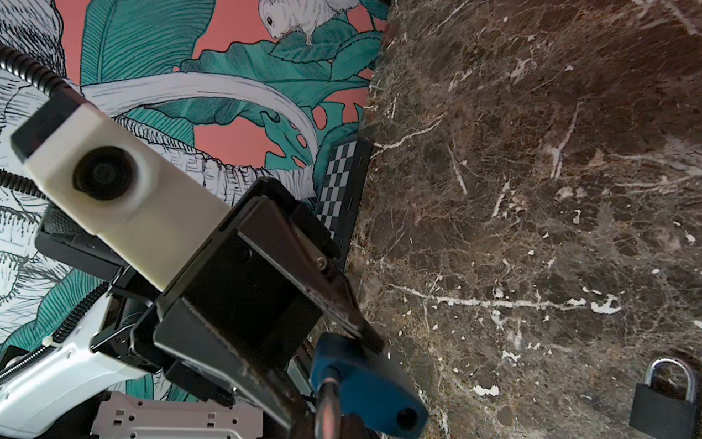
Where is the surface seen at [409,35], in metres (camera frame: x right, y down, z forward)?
(0.104, -0.314, 0.696)

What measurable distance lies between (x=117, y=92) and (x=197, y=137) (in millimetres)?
153

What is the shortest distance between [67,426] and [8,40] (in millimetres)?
576

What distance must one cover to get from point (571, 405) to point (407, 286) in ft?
0.79

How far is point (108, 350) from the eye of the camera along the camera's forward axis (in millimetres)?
276

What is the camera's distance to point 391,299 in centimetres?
55.1

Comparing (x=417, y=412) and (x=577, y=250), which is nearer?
(x=417, y=412)

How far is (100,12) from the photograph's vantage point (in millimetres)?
618

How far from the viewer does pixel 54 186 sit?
0.12 meters

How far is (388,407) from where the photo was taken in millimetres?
120

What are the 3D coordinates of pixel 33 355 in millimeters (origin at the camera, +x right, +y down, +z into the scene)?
(-311, 124, 337)

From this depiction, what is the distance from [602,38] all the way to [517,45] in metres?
0.10

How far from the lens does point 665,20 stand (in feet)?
1.06

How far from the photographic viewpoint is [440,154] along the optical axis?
536mm

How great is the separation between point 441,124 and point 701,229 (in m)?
0.33

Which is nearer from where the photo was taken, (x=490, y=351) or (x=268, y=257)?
(x=268, y=257)

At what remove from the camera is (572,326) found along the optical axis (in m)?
0.33

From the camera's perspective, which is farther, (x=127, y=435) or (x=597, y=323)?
(x=127, y=435)

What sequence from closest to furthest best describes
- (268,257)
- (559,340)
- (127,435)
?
(268,257) → (559,340) → (127,435)

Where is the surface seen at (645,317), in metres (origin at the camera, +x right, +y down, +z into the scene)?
(0.211, 0.066, 0.285)

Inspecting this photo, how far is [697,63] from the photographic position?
0.30 metres

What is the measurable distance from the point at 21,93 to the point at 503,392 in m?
0.80

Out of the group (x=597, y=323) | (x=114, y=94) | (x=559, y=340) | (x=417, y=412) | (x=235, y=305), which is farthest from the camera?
(x=114, y=94)
